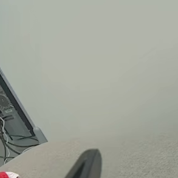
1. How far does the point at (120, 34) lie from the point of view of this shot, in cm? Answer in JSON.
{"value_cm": 78.9}
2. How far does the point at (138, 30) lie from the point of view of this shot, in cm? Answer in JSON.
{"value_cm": 74.3}
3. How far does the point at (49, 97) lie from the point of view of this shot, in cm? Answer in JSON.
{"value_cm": 115.2}
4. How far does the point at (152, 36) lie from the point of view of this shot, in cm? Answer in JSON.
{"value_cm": 72.1}
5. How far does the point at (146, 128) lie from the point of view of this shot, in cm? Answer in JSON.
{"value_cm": 88.4}
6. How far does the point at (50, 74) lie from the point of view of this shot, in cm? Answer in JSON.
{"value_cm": 107.9}
